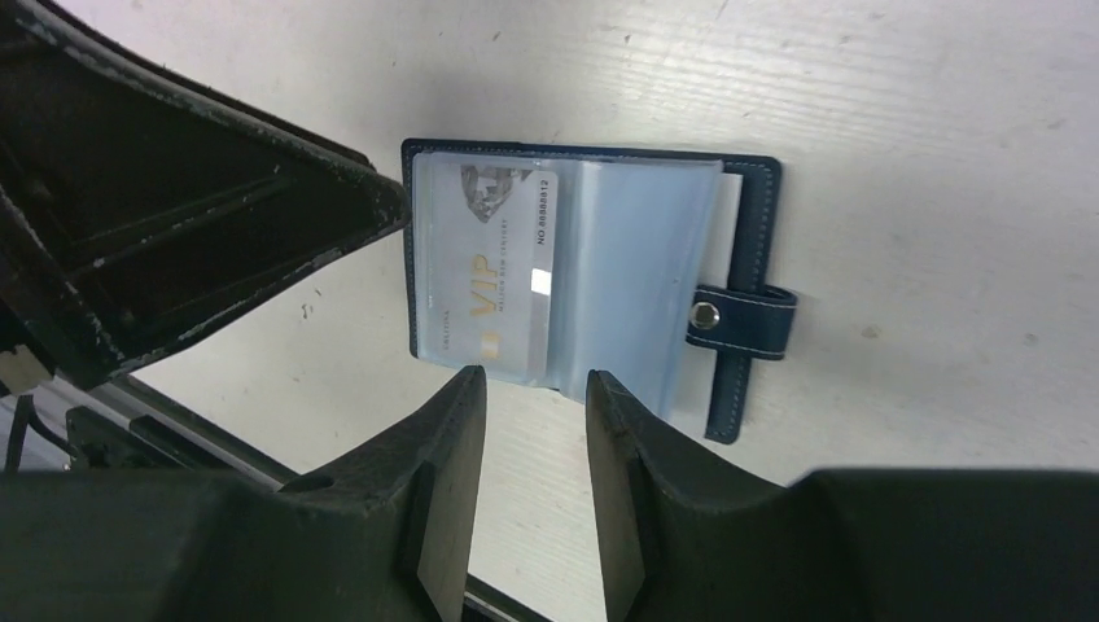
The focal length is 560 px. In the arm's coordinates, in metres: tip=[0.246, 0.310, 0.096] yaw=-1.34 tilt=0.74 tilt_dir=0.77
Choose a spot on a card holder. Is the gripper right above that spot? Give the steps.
Card holder: pixel (563, 233)
Where the gripper would land: (619, 314)
Gap right in the picture ~ -0.024 m
Gap up in the picture ~ 0.029 m
Picture right, in the arm's axes = (cos(yaw), sin(yaw)) = (cos(-1.34), sin(-1.34)) = (0.229, -0.973)
Picture up, in the arm's axes = (-sin(yaw), cos(yaw)) = (0.973, 0.229)
Move = gap right * picture right + gap up * picture up = -0.024 * (0.229, -0.973) + 0.029 * (0.973, 0.229) = (0.023, 0.030) m
Target = tip + move = (0.246, 0.310) + (0.023, 0.030) = (0.269, 0.340) m
Length of the move = sqrt(0.023**2 + 0.030**2) = 0.038 m
Lined up (within 0.02 m)? 0.038 >= 0.02, so no
